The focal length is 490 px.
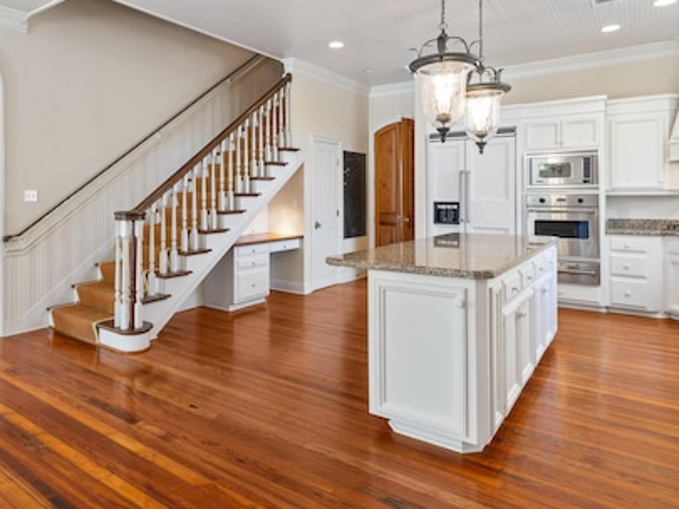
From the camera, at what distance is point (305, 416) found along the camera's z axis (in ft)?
9.60

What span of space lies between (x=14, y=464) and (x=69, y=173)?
3193 millimetres

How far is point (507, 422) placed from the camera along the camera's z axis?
2.92 metres

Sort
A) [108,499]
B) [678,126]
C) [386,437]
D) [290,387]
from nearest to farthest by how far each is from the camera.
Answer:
[108,499] < [386,437] < [290,387] < [678,126]

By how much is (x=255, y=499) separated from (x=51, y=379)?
2050 millimetres

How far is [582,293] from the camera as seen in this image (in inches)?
222

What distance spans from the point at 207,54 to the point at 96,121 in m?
1.83

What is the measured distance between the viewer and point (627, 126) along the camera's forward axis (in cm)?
547

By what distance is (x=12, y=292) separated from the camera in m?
4.21

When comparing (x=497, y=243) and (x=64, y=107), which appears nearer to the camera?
(x=497, y=243)

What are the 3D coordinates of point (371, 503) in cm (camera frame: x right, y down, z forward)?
(12, 103, 214)

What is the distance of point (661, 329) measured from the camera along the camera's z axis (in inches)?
195

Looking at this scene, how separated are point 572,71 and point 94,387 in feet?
20.1

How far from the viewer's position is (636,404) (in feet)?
10.6

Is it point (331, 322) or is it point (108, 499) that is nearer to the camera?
point (108, 499)

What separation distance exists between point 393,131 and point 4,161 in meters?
5.17

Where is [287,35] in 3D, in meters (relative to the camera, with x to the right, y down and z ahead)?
(-0.57, -2.36, 5.04)

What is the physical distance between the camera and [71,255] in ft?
15.5

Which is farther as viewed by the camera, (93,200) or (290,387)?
(93,200)

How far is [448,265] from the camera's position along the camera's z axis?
99.3 inches

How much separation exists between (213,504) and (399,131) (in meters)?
6.18

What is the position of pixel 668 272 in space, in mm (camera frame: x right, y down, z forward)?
(3259, 150, 5248)

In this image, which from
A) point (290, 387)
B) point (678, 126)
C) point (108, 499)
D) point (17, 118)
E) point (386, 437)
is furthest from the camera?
point (678, 126)
